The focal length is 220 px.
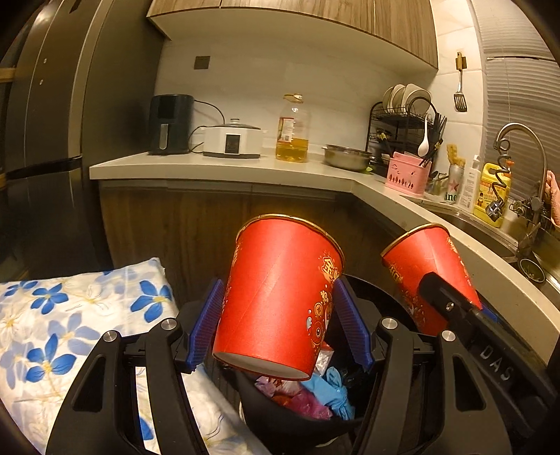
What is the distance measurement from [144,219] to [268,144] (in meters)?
0.778

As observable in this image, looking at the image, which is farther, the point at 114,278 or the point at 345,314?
the point at 114,278

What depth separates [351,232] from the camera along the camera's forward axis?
744mm

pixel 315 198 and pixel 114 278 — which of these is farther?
pixel 315 198

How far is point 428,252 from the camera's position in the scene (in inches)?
5.28

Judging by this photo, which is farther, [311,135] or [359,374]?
[311,135]

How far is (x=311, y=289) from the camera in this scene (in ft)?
0.340

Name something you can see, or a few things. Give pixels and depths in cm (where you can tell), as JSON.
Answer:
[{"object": "blue-flowered cloth", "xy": [63, 329]}, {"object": "red paper cup", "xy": [277, 294], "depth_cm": 9.6}, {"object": "black trash bin", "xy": [280, 425]}, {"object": "dark fridge", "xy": [46, 140]}, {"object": "oil bottle", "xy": [292, 130], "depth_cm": 93.1}]

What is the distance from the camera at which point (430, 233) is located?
14.1 centimetres

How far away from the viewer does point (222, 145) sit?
2.726 ft

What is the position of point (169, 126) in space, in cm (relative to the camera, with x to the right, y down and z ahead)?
(-49.6, -47.0, 81.9)

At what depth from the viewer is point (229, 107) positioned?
41.02 inches

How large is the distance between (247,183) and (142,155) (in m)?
0.585

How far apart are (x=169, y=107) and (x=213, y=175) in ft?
1.740

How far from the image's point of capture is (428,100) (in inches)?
29.48

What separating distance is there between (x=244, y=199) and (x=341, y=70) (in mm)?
1032

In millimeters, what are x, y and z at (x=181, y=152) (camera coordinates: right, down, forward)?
(-463, -366, 910)

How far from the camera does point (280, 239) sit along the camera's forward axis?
119mm
